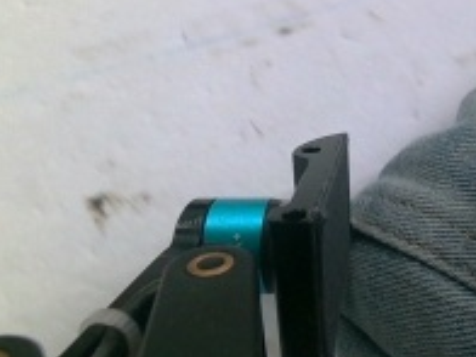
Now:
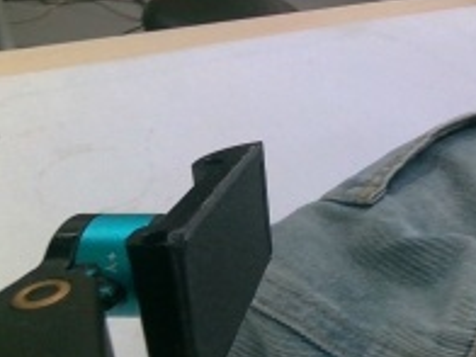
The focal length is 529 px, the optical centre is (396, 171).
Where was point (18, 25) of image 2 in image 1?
out of view
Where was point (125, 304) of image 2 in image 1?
on the gripper
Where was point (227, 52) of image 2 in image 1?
out of view
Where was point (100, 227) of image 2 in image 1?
on the gripper
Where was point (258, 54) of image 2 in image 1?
out of view
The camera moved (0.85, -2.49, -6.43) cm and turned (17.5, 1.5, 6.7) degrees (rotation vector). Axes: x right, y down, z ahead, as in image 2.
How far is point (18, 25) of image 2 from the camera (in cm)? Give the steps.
Same point in image 1: out of view, so can't triangulate
Depth by eye ≈ 177.5 cm
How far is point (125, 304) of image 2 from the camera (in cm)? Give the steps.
Same point in image 1: it moves with the camera, so can't triangulate
Depth by eye ≈ 7.7 cm
